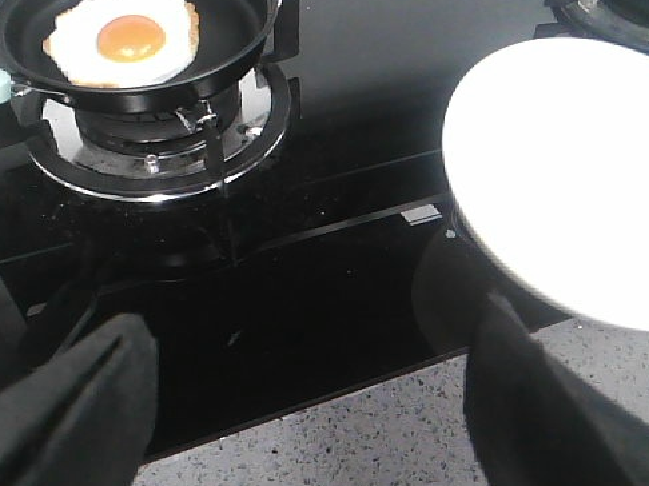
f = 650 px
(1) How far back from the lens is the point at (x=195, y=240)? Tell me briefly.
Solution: Its depth is about 14.9 inches.
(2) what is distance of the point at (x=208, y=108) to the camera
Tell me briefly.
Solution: The camera is 14.7 inches from the point at (x=208, y=108).
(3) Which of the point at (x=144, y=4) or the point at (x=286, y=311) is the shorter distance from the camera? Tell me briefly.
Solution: The point at (x=286, y=311) is nearer.
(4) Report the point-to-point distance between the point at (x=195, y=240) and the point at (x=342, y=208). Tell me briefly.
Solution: Around 3.5 inches, point to point.
